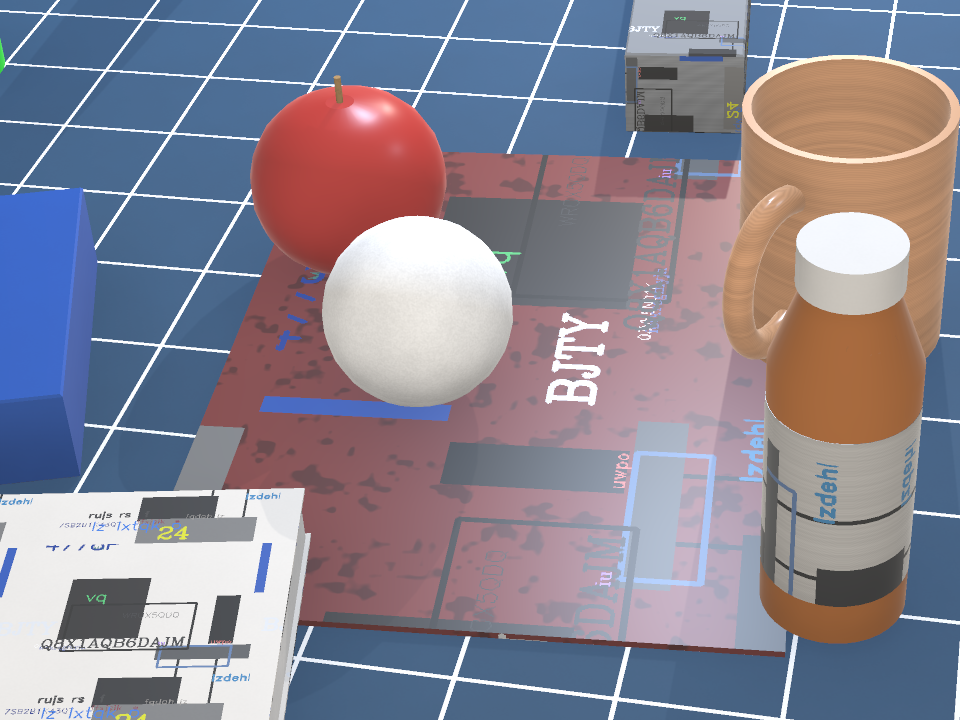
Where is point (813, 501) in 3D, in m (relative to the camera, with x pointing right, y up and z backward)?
(0.094, -0.040, -0.589)

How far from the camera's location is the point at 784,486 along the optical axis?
59.4 cm

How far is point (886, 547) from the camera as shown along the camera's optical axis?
601 mm

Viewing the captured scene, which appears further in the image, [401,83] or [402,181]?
[401,83]

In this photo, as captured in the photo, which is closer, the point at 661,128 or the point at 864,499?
the point at 864,499

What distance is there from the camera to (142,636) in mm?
610

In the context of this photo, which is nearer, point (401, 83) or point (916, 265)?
point (916, 265)

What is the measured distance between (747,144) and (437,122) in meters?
0.217

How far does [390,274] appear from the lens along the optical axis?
682 millimetres

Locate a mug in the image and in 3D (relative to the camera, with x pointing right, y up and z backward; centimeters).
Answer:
[816, 186], at (10.8, 5.6, -67.5)

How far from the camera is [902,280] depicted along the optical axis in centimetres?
55.7

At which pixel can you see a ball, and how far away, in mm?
[417,311], 679 mm

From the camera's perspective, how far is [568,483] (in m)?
0.685

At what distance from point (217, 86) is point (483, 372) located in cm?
27.5

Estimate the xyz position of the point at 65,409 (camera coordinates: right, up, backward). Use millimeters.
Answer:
(-136, -16, -688)

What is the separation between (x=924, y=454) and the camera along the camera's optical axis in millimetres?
690

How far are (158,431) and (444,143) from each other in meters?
0.207

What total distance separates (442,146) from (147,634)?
315 mm

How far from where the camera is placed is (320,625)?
640 millimetres
